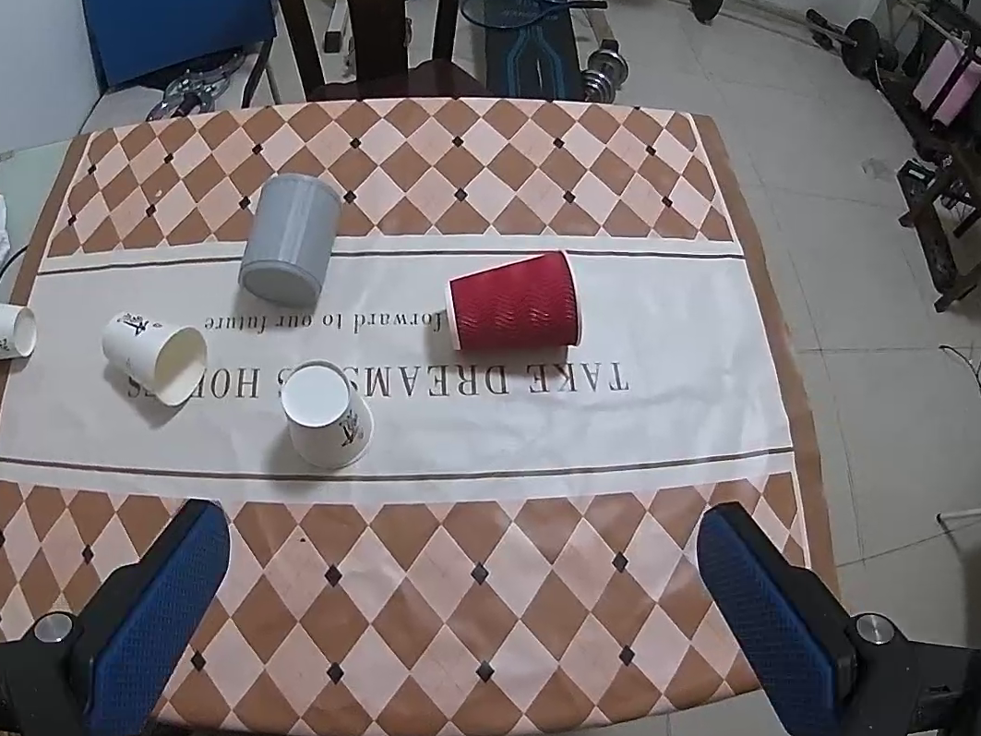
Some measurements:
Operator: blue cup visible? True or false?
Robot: false
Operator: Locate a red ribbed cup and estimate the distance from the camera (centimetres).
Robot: [515, 301], 47 cm
